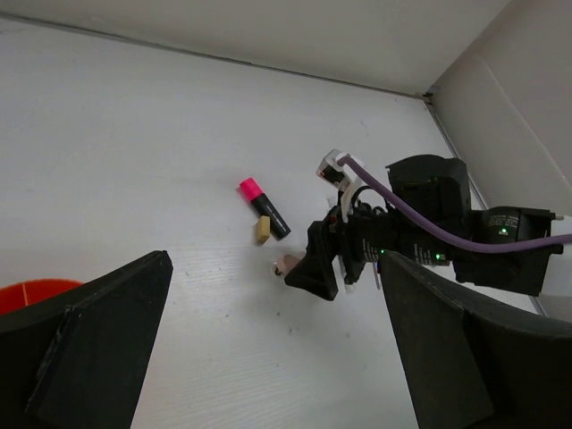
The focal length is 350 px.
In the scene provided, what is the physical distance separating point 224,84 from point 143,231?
0.33 m

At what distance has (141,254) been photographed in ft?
1.41

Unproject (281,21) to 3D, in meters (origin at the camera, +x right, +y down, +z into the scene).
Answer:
(-0.013, -0.372, 0.653)

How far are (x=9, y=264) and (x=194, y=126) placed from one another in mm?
312

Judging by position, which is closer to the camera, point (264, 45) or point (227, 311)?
point (227, 311)

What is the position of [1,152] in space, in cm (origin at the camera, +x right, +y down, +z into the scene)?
(-34.7, -8.1, 41.8)

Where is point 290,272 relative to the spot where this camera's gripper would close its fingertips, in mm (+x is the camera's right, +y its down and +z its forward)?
(8, 51, 301)

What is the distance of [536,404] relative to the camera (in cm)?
6.1

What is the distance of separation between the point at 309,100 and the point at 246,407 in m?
0.57

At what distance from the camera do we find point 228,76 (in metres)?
0.65

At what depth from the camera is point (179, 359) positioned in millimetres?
392

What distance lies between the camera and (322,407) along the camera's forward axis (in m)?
0.43

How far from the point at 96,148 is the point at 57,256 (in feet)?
0.53

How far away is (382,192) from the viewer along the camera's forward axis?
1.131ft

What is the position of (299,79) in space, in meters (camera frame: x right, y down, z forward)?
(0.024, -0.297, 0.743)

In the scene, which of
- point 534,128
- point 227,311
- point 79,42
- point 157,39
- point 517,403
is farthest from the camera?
point 534,128

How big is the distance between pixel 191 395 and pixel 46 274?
0.21 m

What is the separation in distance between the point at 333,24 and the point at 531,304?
2.281 feet

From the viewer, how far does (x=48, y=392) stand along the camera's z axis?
0.07 meters

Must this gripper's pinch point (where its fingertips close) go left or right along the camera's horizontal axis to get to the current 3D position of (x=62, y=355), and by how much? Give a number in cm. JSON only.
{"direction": "left", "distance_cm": 4.5}

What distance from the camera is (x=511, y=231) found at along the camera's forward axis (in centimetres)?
32.0

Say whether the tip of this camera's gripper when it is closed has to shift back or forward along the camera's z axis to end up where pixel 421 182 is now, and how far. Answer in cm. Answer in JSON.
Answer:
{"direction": "forward", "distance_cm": 17.8}

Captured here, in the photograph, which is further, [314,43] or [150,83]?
[314,43]

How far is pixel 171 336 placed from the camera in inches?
15.76

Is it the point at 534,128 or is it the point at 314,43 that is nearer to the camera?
the point at 314,43

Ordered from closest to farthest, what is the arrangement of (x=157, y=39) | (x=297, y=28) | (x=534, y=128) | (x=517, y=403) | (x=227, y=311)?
(x=517, y=403), (x=227, y=311), (x=157, y=39), (x=297, y=28), (x=534, y=128)

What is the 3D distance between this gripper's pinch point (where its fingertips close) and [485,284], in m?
0.27
